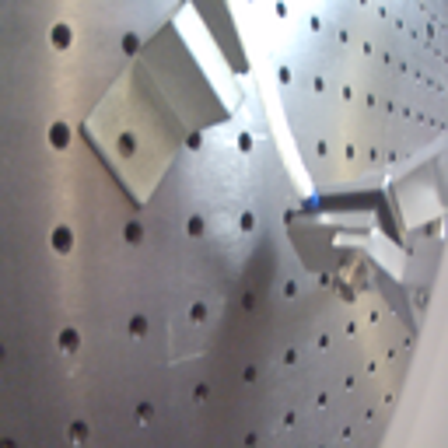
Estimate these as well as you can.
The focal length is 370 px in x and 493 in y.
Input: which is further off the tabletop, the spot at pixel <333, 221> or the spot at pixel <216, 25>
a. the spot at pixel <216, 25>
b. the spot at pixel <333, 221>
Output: b.
